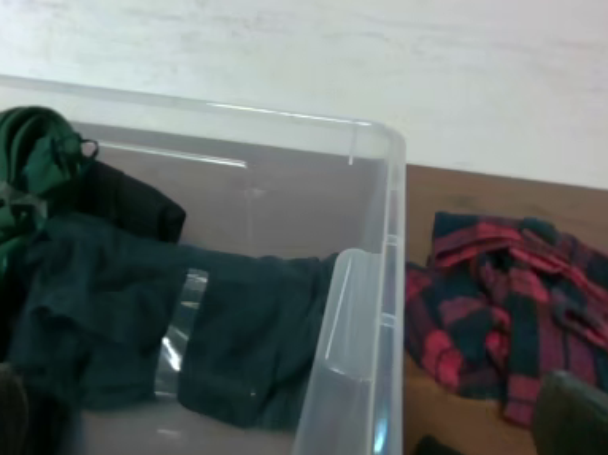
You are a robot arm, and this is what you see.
Are you pointing at the dark teal garment at (103,276) closely enough that the miss is under 5 cm? Answer yes or no. no
For the container at (284,179), what's the left/right correction for the gripper? right 0.3 cm
What's the approach distance from the fingertips to the red-and-navy plaid cloth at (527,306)? roughly 18.3 cm
Where does the red-and-navy plaid cloth sit laterally compared with the fingertips? right 14.6 cm
Determine if the end effector, advanced 9 cm along its pointing direction, would still be short of the dark teal garment at (103,276). Answer yes or no. yes
